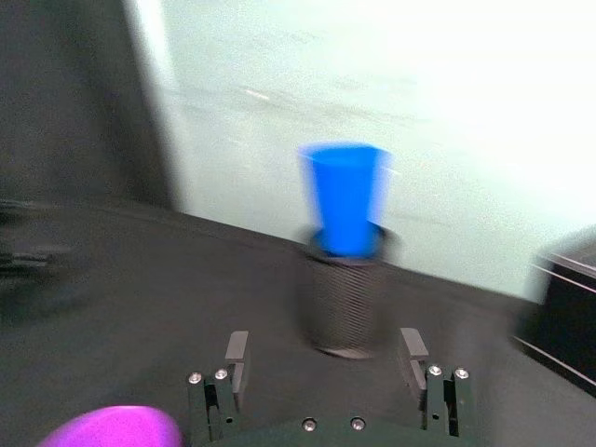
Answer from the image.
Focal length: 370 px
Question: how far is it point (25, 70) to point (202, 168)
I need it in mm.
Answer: 436 millimetres.

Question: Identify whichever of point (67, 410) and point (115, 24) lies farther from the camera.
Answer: Point (115, 24).

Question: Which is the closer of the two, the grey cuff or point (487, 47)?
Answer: Can't see any grey cuff.

